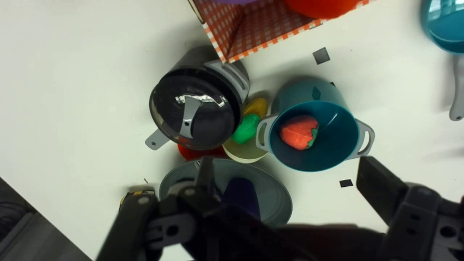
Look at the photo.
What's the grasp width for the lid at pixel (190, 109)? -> 10.6cm
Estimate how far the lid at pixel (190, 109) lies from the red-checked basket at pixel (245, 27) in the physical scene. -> 11.5cm
